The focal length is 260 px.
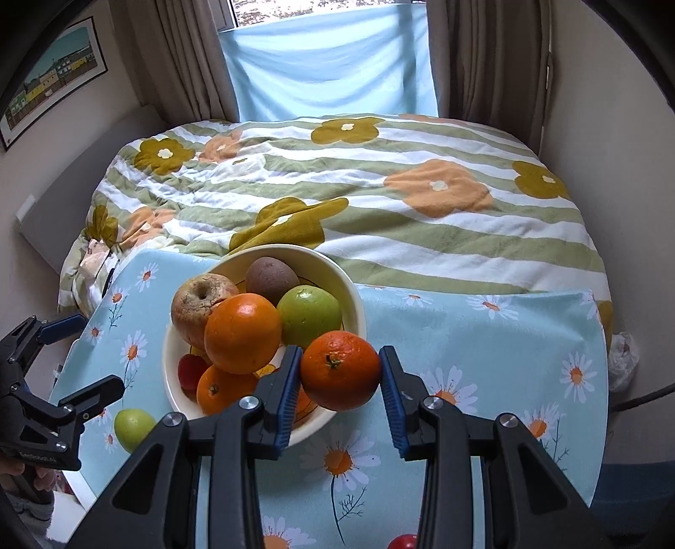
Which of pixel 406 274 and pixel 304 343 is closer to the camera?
pixel 304 343

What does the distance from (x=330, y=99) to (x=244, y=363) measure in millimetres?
1429

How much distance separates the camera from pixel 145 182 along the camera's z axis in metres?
0.821

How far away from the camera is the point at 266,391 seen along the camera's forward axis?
0.082 metres

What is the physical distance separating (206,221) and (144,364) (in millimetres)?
559

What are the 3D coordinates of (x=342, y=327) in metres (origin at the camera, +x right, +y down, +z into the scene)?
(0.003, 0.033, 0.219)

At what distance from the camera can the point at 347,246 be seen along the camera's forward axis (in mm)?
529

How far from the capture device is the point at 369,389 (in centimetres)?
10.2

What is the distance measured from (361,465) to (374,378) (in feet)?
0.389

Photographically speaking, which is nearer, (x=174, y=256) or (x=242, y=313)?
(x=242, y=313)

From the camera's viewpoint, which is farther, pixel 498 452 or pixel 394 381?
pixel 394 381

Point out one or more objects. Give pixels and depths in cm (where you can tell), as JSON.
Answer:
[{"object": "mandarin", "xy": [340, 370], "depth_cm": 9.9}, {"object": "green fruit", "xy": [310, 315], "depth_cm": 18.8}, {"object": "blue drape", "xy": [333, 63]}]

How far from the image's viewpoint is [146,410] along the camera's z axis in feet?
0.683

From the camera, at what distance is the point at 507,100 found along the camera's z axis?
0.756 meters

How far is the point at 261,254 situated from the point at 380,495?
0.251m

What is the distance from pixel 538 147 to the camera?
2.642 ft

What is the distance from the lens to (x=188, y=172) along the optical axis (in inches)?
34.96

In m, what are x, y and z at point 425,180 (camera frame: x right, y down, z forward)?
(0.231, -0.287, 0.622)
